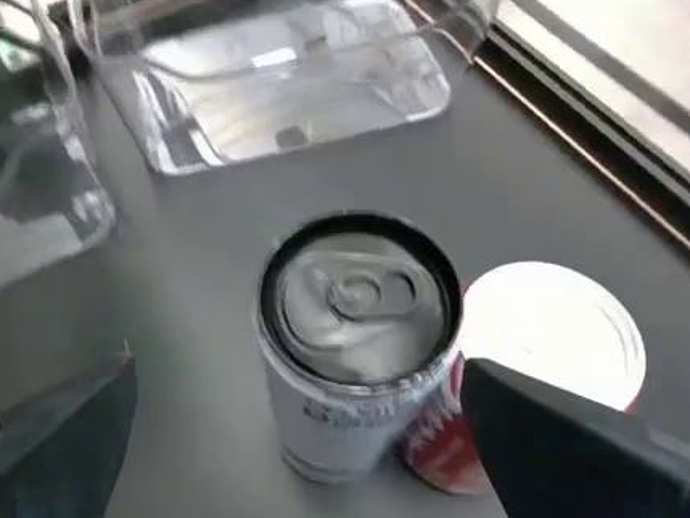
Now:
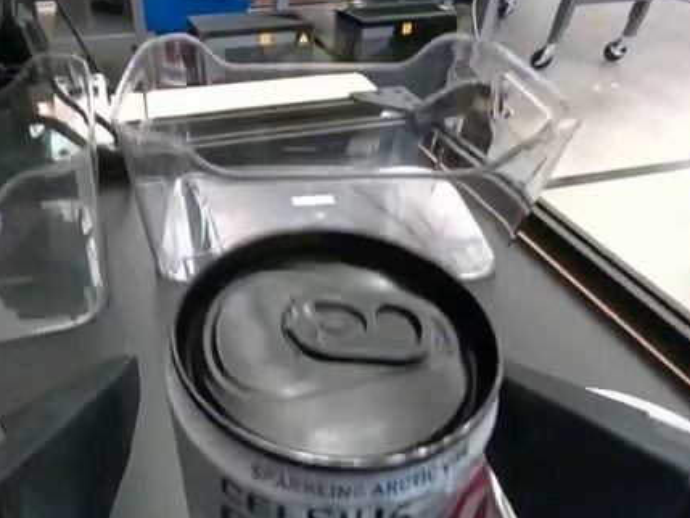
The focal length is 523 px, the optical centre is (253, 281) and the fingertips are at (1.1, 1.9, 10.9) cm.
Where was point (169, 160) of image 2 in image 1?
[132, 57]
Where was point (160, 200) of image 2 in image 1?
[129, 93]
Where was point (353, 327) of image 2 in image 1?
[371, 295]
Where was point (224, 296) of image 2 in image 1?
[284, 278]
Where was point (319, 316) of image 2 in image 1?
[349, 290]
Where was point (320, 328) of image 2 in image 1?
[352, 301]
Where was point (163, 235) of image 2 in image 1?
[143, 128]
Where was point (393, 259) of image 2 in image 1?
[389, 227]
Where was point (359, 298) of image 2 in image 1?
[372, 269]
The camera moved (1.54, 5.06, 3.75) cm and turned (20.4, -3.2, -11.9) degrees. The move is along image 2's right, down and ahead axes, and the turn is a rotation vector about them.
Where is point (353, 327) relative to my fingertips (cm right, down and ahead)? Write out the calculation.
Same point in image 1: (371, 295)
Lens distortion: small
Corrected for the turn = (371, 295) rotated by (-20.4, 3.2, 11.9) degrees = (387, 523)
Disparity in y = 523 - 327 = 196 px
Pixels from centre = 523 - 281 = 242 px
Depth = (focal length × move down - pixels from centre × move ahead) / disparity = (523 × 5.06 - 242 × 3.75) / 196 = (2646.38 - 907.5) / 196 = 1738.88 / 196 = 8.9 cm
Right of the camera = (x - centre x) × depth / focal length = (353 - 253) × 8.9 / 523 = 1.7 cm
Down from the camera = (y - centre y) × depth / focal length = (327 - 281) × 8.9 / 523 = 0.8 cm
From the fingertips = (right, down, depth) - fingertips = (1.7, 0.8, 8.9) - (1.1, 1.9, 10.9) = (0.6, -1.1, -2.0) cm
Between the fingers? maybe
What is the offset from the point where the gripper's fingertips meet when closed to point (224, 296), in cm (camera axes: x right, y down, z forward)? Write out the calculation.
Same point in image 1: (284, 278)
Lens distortion: small
Corrected for the turn = (284, 278) rotated by (-20.4, 3.2, 11.9) degrees = (296, 482)
Disparity in y = 482 - 296 = 186 px
Pixels from centre = 482 - 281 = 201 px
Depth = (focal length × move down - pixels from centre × move ahead) / disparity = (523 × 5.06 - 201 × 3.75) / 186 = (2646.38 - 753.75) / 186 = 1892.63 / 186 = 10.2 cm
Right of the camera = (x - centre x) × depth / focal length = (224 - 253) × 10.2 / 523 = -0.6 cm
Down from the camera = (y - centre y) × depth / focal length = (296 - 281) × 10.2 / 523 = 0.3 cm
From the fingertips = (right, down, depth) - fingertips = (-0.6, 0.3, 10.2) - (1.1, 1.9, 10.9) = (-1.7, -1.6, -0.7) cm
Between the fingers? maybe
